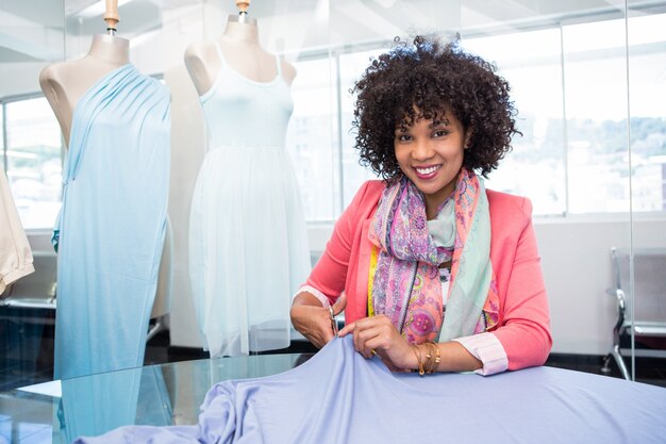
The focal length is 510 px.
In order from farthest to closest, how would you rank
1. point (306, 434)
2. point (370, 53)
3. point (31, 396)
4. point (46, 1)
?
point (370, 53) → point (46, 1) → point (31, 396) → point (306, 434)

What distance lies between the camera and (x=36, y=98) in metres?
2.71

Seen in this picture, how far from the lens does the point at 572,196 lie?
3158mm

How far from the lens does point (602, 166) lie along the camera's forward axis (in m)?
3.11

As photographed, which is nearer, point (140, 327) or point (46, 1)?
point (140, 327)

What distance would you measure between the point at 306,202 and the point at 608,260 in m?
1.96

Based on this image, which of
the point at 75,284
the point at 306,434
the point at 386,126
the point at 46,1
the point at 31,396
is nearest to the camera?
the point at 306,434

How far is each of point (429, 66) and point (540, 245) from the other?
2.18 metres

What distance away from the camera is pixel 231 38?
89.7 inches

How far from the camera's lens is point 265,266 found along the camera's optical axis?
7.46 feet

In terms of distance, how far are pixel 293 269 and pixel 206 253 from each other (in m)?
0.39

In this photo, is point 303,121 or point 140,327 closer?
point 140,327

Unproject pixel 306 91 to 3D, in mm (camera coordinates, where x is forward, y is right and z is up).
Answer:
(3641, -186, 932)

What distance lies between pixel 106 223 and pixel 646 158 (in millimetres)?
2458

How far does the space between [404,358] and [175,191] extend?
2.59 m

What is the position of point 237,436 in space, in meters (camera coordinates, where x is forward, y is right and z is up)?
(0.85, -0.16, -0.36)

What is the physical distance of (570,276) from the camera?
305 cm

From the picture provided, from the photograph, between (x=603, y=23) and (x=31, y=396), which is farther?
(x=603, y=23)

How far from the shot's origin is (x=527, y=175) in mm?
3338

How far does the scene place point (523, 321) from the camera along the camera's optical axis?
113cm

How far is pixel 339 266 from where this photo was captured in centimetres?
152

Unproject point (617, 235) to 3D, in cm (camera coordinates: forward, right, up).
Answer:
(289, 161, -8)

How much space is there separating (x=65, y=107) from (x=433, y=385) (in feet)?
5.98
